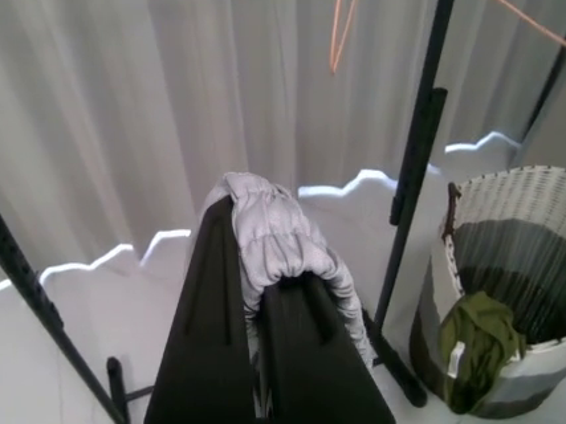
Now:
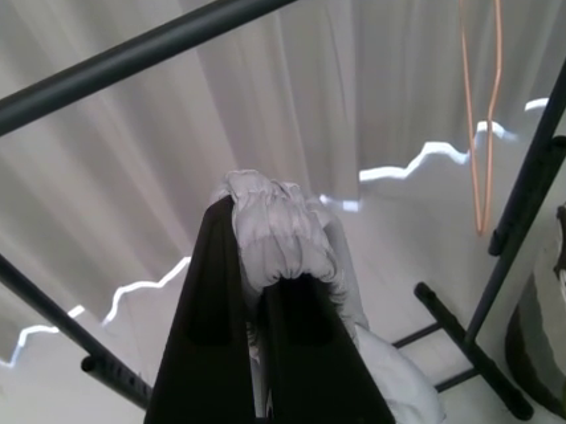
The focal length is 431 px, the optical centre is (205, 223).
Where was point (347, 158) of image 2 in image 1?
[287, 170]
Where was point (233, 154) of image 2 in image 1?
[177, 135]
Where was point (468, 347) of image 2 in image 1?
[374, 337]
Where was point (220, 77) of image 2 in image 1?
[171, 54]
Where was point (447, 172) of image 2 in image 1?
[379, 194]
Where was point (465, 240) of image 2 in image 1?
[386, 252]
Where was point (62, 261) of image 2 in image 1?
out of view
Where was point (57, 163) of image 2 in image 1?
[4, 106]
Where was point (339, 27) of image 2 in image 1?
[283, 30]
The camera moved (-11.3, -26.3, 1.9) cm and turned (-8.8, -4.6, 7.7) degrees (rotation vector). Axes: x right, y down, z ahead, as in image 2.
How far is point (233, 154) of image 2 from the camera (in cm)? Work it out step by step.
Same point in image 1: (177, 135)
Lens distortion: small
Corrected for the turn = (177, 135) rotated by (8.8, 4.6, -7.7) degrees = (195, 66)
Disparity in y = 66 − 154 = -88 px
Pixels from centre = 66 − 223 = -157 px
Depth = (focal length × move down − pixels from centre × move ahead) / disparity = (431 × (-26.3) − (-157) × 1.9) / (-88) = (-11335.3 − (-298.3)) / (-88) = -11037 / (-88) = 125.4 cm
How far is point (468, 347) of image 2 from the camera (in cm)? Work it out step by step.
Same point in image 1: (374, 337)
Lens distortion: small
Corrected for the turn = (374, 337) rotated by (8.8, 4.6, -7.7) degrees = (420, 245)
Disparity in y = 245 − 347 = -102 px
Pixels from centre = 245 − 223 = 22 px
Depth = (focal length × move down − pixels from centre × move ahead) / disparity = (431 × (-26.3) − 22 × 1.9) / (-102) = (-11335.3 − 41.8) / (-102) = -11377.1 / (-102) = 111.5 cm
